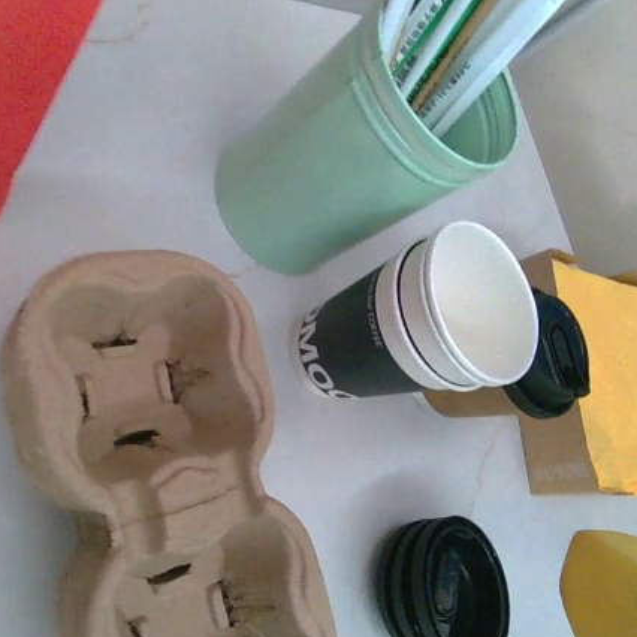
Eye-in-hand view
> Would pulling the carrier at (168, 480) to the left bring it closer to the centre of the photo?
no
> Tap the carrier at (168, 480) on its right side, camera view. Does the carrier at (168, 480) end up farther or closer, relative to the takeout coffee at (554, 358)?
farther
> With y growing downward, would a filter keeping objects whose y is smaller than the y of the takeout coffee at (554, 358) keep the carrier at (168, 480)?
no
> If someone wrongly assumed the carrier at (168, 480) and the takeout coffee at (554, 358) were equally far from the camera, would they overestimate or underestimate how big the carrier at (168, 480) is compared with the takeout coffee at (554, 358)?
overestimate
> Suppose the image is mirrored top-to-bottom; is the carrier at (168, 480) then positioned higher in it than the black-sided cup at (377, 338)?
yes
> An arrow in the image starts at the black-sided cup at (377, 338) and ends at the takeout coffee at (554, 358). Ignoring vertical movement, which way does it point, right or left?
right
